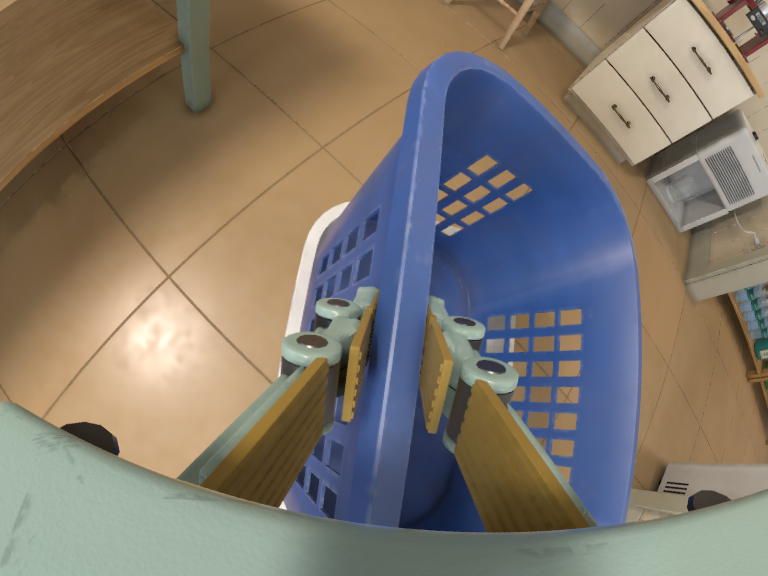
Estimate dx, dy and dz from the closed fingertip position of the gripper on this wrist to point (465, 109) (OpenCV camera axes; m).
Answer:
(0.067, -0.186, 0.109)

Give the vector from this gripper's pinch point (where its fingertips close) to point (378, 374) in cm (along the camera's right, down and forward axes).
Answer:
(-0.9, 1.6, -3.2)

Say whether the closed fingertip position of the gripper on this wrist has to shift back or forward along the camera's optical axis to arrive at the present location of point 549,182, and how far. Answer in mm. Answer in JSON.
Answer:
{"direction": "forward", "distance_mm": 197}

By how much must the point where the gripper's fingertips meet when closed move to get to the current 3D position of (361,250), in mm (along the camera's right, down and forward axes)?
(-24, -52, 85)

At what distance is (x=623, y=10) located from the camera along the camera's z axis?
3.841ft

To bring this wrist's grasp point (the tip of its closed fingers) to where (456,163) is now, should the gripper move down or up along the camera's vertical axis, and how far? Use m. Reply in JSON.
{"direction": "up", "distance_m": 0.157}

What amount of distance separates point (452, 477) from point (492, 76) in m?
0.51

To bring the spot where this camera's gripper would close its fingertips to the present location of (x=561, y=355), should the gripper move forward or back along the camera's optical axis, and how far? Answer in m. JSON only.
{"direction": "forward", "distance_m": 0.244}

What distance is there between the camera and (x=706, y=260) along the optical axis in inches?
51.98

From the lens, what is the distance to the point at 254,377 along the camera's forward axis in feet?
2.30

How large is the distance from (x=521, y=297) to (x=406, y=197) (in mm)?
377

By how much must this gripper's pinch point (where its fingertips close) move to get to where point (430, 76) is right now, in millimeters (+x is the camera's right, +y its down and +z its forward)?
(23, -161, 17)

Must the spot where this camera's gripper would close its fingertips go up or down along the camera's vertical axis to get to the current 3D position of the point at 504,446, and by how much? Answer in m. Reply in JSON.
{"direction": "down", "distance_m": 0.019}

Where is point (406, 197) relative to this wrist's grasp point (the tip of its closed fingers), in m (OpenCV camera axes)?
(0.005, -0.070, -0.009)

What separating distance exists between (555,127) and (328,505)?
48.4 centimetres

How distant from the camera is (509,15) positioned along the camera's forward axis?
1.40 m

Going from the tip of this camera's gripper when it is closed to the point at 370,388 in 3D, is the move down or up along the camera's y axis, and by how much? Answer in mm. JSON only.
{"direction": "down", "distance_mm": 24}

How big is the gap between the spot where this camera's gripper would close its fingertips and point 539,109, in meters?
0.26

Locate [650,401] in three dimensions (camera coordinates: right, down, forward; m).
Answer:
(1.002, 0.427, 1.110)

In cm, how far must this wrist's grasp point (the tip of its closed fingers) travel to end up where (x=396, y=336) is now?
3.2
